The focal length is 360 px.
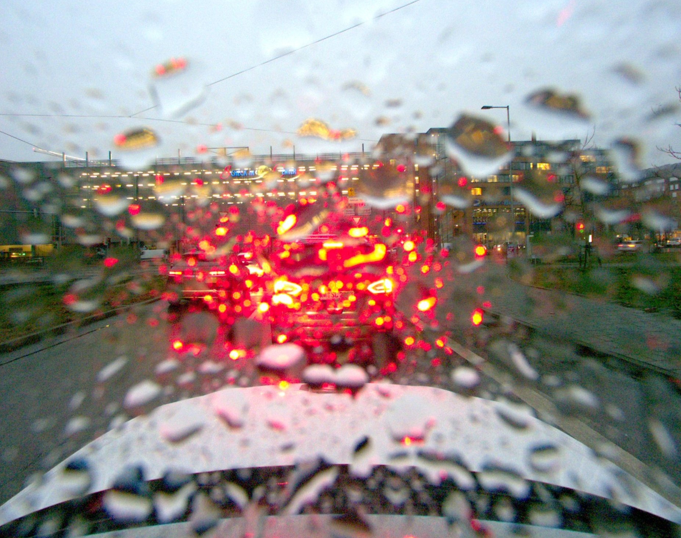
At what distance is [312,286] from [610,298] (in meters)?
7.47

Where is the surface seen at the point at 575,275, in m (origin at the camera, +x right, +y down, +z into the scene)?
(8.91, 0.21, 14.11)

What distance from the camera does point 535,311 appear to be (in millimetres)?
7890

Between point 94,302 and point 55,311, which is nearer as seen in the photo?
point 55,311

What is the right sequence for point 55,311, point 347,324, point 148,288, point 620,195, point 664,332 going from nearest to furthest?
point 347,324, point 664,332, point 55,311, point 148,288, point 620,195

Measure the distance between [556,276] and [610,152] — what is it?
6246 millimetres

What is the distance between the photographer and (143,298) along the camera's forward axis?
1084 centimetres

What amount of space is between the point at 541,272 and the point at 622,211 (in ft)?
88.6

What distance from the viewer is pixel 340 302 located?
4.83 meters

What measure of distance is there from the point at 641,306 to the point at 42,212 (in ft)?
143

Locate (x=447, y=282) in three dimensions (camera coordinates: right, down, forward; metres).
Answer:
(3.96, 0.47, 13.59)

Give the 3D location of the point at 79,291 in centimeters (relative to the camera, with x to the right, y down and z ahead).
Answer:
(-1009, 85, 1327)

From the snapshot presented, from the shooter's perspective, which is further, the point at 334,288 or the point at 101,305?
the point at 101,305

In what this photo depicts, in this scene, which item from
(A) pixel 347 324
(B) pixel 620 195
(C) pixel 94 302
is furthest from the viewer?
(B) pixel 620 195

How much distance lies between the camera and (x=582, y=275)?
14.0m

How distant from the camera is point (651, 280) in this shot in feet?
39.8

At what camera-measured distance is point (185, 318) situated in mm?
9637

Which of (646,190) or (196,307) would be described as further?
(646,190)

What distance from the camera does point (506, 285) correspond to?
38.9ft

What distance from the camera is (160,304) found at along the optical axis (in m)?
10.1

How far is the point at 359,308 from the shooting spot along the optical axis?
15.8 feet

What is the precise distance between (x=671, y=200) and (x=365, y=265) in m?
39.5

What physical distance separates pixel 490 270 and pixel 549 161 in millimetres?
5418
